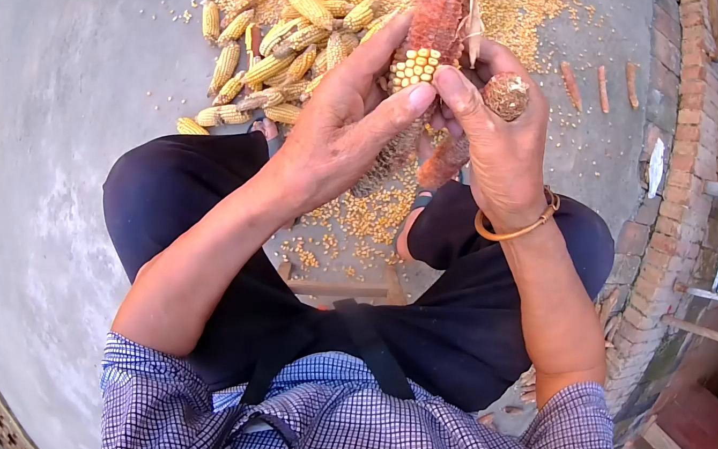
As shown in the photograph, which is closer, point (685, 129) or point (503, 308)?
point (503, 308)

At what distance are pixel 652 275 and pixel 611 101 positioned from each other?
619mm

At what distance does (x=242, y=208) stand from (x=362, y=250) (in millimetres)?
584

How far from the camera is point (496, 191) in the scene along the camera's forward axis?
200mm

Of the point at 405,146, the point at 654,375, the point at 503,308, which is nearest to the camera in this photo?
the point at 405,146

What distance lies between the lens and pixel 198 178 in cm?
27.9

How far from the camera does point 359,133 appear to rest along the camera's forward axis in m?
0.181

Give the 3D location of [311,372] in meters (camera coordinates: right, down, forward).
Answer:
(-0.058, 0.169, 0.348)

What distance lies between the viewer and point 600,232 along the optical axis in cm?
28.1

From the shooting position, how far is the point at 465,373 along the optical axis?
0.361m

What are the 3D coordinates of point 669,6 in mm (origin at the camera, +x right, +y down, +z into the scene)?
(1077, -749, 561)

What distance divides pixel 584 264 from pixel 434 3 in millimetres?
286

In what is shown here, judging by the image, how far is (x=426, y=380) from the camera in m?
0.373

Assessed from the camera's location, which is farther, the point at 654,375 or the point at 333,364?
the point at 654,375

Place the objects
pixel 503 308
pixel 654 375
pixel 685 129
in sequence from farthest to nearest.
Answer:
1. pixel 654 375
2. pixel 685 129
3. pixel 503 308

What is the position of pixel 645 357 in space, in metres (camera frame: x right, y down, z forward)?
(1.070, 0.561, 0.837)

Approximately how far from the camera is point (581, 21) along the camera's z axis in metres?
0.616

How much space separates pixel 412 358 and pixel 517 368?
0.464 ft

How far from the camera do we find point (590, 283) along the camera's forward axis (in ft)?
0.944

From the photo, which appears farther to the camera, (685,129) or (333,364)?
(685,129)

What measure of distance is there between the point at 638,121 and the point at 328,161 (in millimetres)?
1032

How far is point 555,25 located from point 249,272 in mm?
884

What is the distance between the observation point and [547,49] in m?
0.644
